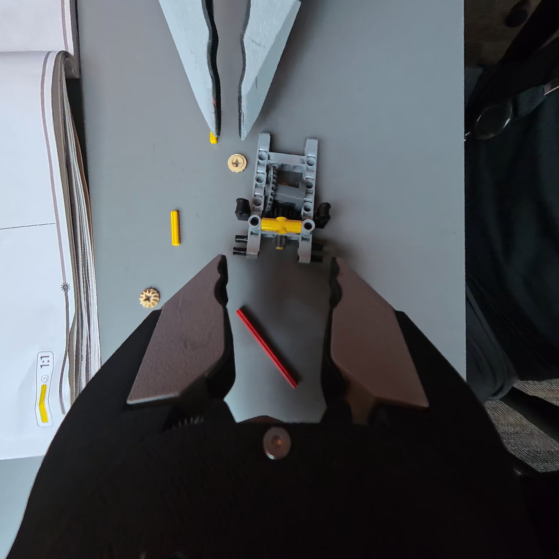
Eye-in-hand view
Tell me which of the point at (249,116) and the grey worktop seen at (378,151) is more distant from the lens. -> The grey worktop seen at (378,151).
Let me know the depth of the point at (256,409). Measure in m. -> 0.157 m.
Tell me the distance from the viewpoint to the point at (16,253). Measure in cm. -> 15.4 cm.
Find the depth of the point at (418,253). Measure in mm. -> 164 mm.
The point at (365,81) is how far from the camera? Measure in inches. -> 6.7 in.
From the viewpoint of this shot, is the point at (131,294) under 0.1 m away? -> No.
